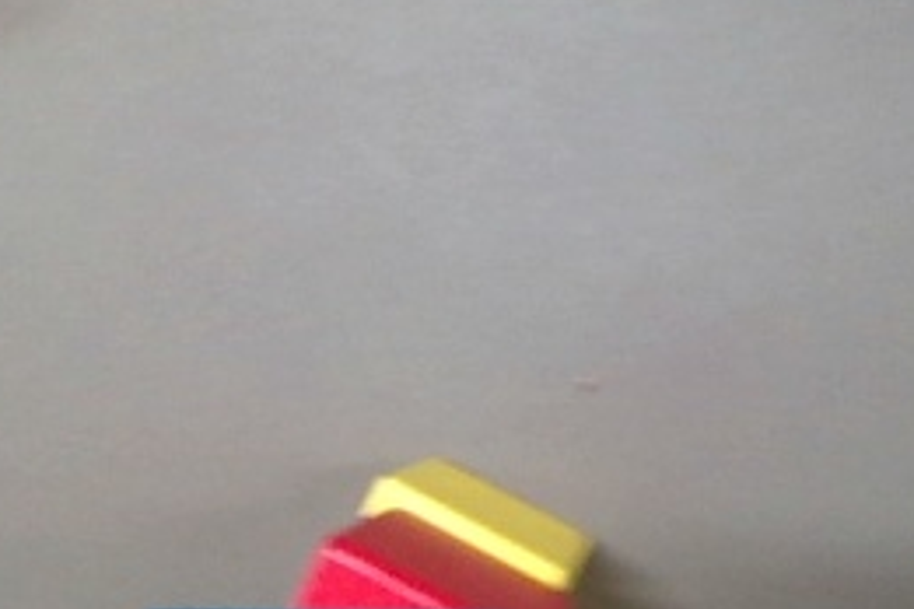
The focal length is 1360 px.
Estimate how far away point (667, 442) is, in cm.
36.0
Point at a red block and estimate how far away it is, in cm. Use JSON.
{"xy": [383, 561], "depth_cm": 28.4}
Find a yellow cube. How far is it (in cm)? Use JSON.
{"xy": [439, 491], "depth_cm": 34.2}
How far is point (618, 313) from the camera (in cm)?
36.2
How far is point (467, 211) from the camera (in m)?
0.372
